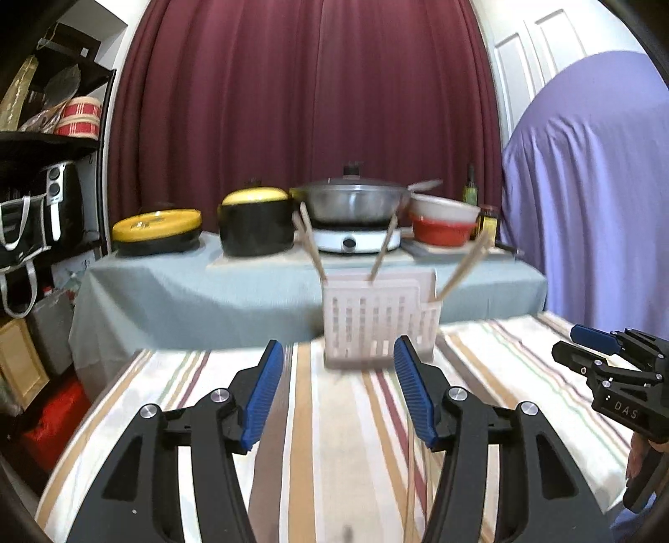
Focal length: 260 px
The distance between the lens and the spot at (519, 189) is 0.764m.
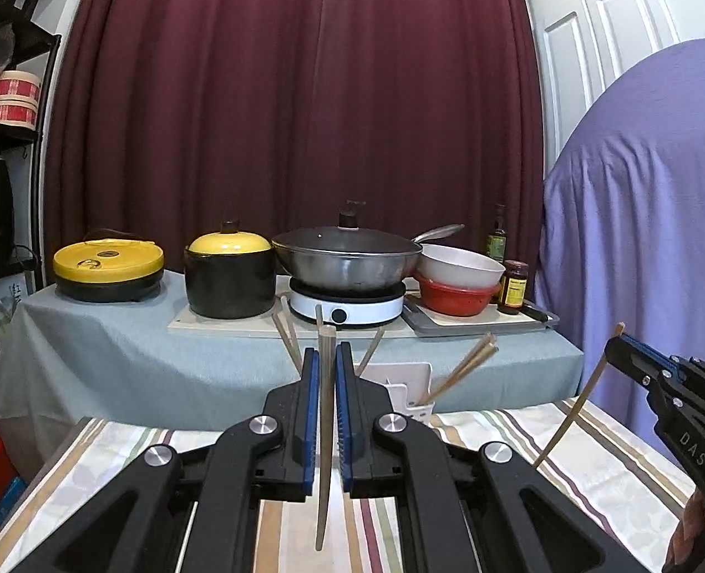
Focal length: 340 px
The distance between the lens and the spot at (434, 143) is 1.033m.
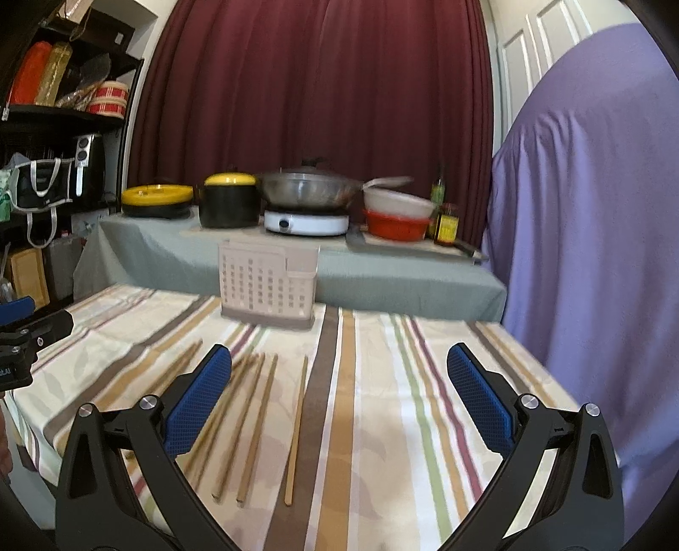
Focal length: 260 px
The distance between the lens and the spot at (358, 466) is 0.205m.
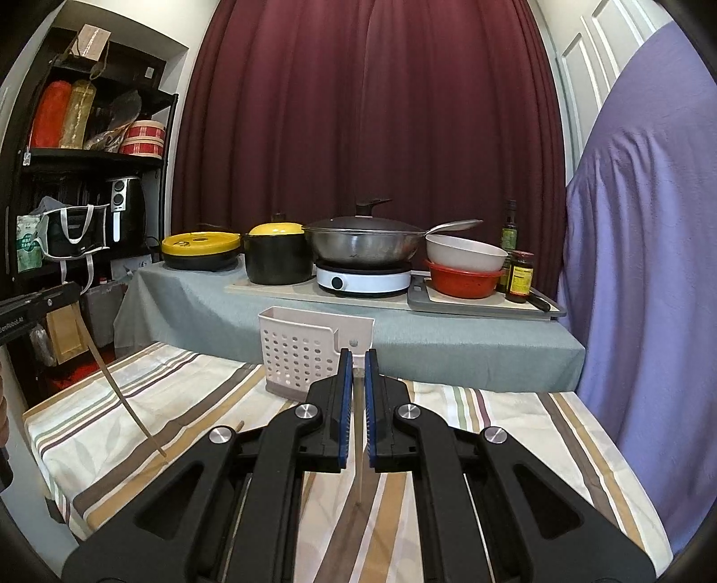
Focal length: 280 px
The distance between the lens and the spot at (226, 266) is 0.873m.
